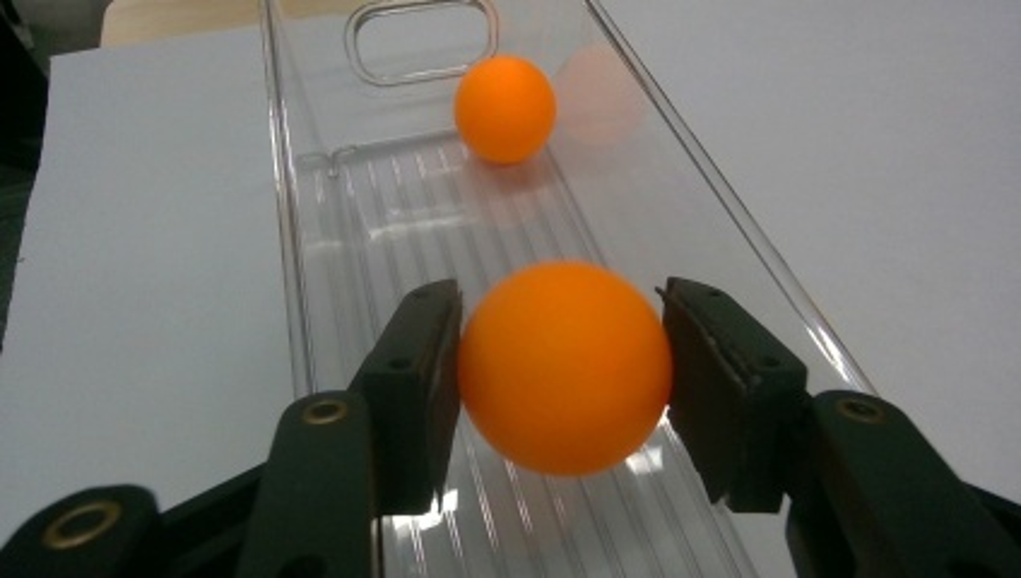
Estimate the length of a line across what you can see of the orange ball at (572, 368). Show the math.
True size ≈ 3.4 cm
Edge pixels: (458, 368), (670, 368)
Size in pixels = 670 - 458 = 212 px
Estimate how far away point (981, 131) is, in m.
0.25
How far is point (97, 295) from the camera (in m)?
0.19
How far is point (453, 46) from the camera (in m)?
0.27
